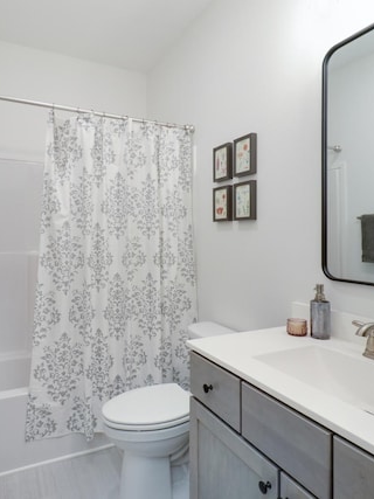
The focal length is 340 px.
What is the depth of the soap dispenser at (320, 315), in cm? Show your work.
Edge pixels: (320, 283), (320, 339)
True span ≈ 21.0 cm
Apparent span = 339 − 283 = 56 px
Depth = focal length × true span / apparent span = 340 × 21.0 / 56 = 127.5 cm
